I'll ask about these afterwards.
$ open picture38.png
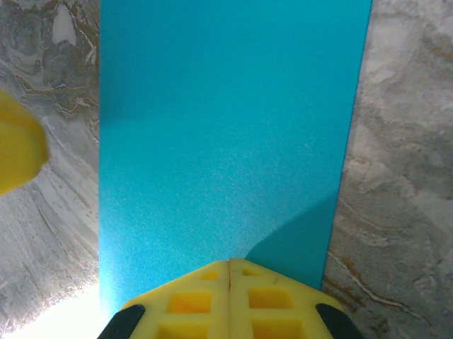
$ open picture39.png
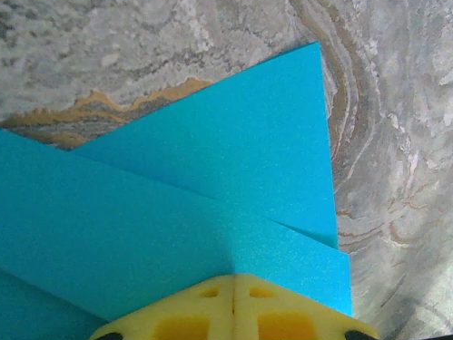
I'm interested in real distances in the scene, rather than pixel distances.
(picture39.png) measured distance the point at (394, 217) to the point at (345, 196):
1.8 inches
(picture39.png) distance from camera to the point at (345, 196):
4.7 inches
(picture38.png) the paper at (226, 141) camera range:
3.5 inches
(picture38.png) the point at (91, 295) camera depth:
6.0 inches
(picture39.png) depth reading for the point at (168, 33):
2.4 inches
